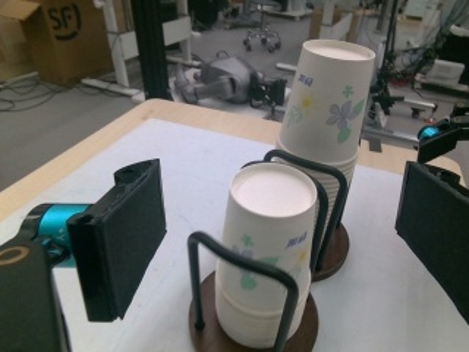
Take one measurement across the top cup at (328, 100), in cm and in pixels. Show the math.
True size ≈ 5.8 cm
Endpoints: (290, 91), (365, 110)
Size in pixels = √((365 − 290)² + (110 − 91)²) = 77 px
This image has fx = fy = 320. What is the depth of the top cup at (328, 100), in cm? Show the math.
Distance from the camera = focal length × true size / size in pixels = 320 × 5.8 / 77 = 24.1 cm
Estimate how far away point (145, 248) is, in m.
0.090
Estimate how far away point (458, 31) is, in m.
2.308
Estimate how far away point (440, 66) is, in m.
2.397
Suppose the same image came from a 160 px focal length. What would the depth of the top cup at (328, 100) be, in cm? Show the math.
Distance from the camera = focal length × true size / size in pixels = 160 × 5.8 / 77 = 12.1 cm
